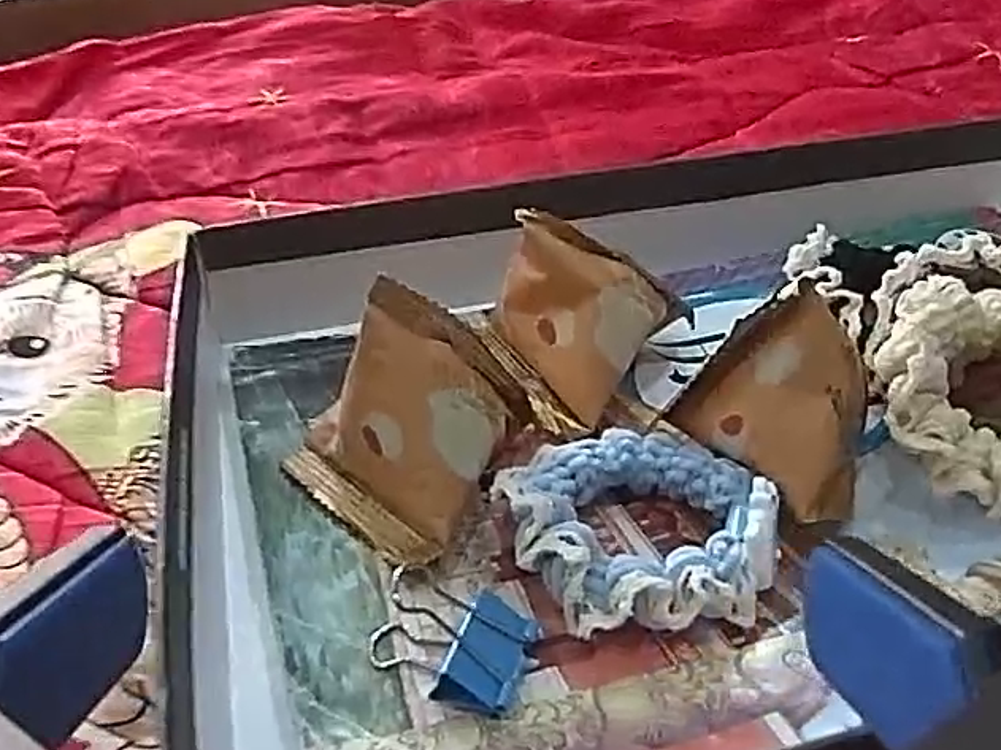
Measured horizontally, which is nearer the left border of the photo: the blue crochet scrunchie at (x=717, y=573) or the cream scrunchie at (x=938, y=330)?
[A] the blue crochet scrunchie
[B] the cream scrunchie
[A]
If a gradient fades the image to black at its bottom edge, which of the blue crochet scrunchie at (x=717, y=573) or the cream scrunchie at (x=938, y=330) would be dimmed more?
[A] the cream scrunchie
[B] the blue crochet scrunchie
[B]
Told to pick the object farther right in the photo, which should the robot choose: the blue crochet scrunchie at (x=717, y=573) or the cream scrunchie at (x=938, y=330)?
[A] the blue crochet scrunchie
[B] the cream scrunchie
[B]
